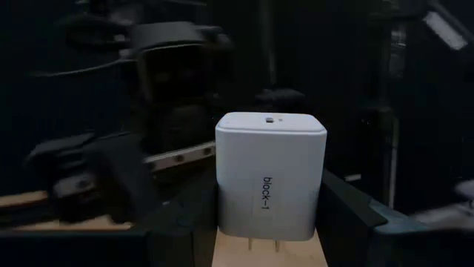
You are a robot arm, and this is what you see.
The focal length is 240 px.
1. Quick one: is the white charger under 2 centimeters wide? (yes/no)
no
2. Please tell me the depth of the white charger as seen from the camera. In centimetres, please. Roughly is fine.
8 centimeters
